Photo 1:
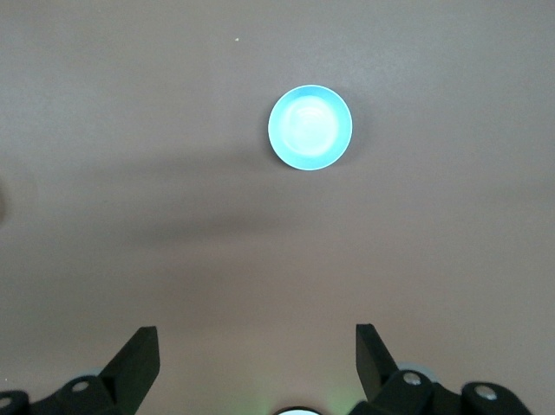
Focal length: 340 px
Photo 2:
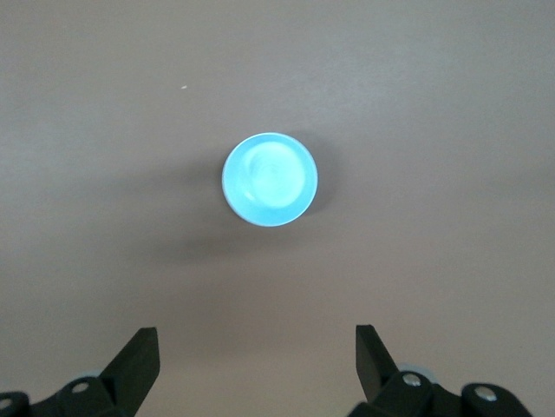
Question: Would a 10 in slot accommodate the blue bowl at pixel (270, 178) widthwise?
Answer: yes

